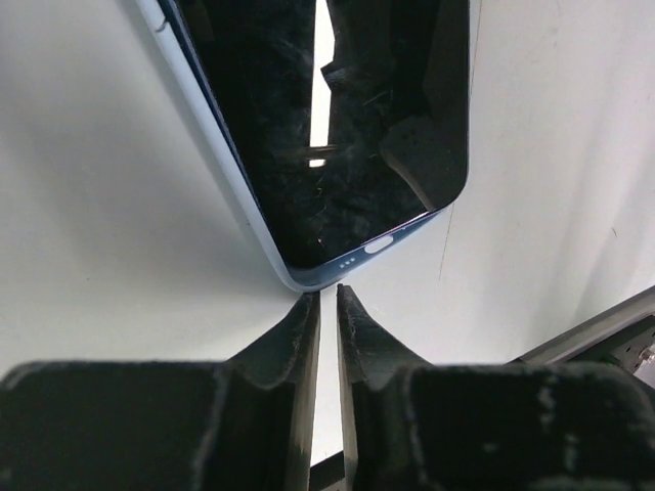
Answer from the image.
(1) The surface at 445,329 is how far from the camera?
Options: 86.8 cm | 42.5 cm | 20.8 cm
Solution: 20.8 cm
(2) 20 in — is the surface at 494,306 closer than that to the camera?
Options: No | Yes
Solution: Yes
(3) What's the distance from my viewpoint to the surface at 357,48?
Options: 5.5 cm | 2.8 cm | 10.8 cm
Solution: 10.8 cm
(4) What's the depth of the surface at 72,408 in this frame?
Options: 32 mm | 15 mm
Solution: 32 mm
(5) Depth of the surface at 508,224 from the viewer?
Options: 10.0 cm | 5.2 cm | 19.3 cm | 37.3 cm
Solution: 19.3 cm
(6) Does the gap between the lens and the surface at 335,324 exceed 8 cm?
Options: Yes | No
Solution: Yes
